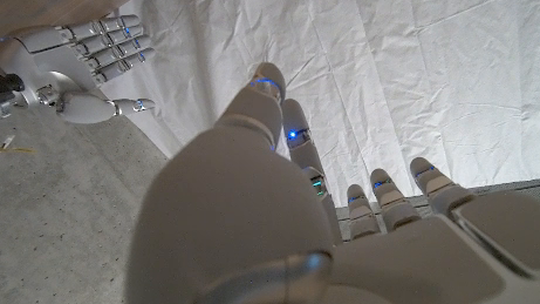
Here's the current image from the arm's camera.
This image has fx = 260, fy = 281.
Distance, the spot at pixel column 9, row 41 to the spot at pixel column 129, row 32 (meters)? 0.145
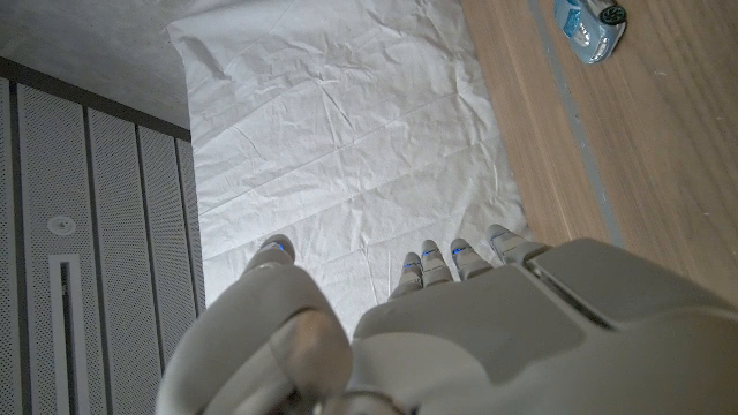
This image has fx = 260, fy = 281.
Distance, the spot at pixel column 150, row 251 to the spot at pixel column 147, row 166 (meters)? 0.423
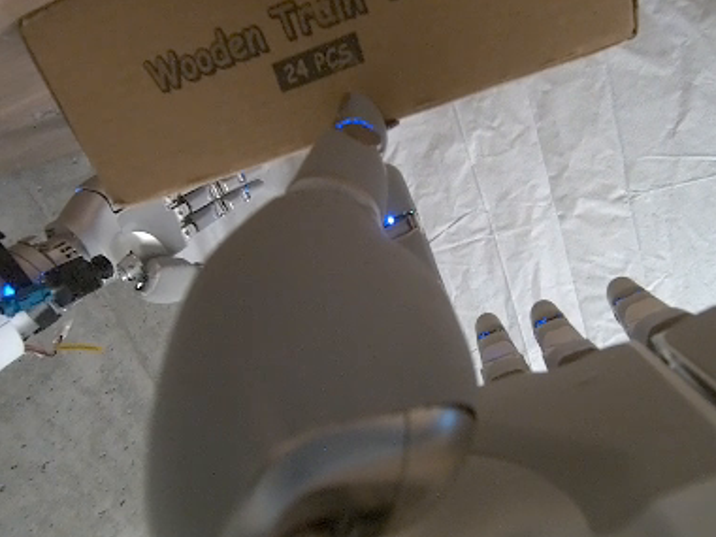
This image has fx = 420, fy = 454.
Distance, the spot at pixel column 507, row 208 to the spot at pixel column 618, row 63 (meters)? 0.260
